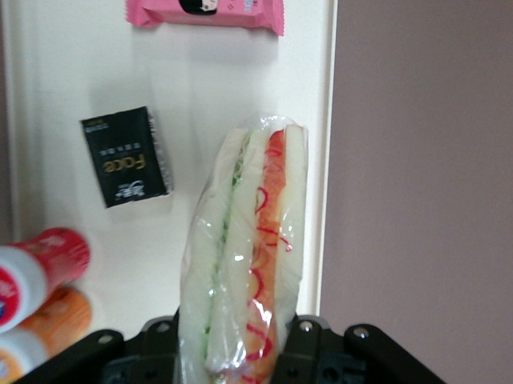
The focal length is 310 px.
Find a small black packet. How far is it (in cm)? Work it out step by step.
Position in the image: (123, 148)
Opposite edges: (114, 113), (138, 199)
Apparent size = √((138 - 114)² + (199 - 113)²) = 89 px
Physical size ≈ 6.9 cm
Distance from the camera = focal length × physical size / apparent size = 310 × 6.9 / 89 = 24.0 cm
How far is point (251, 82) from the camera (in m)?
0.27
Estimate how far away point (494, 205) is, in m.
0.29
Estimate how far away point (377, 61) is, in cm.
26.9
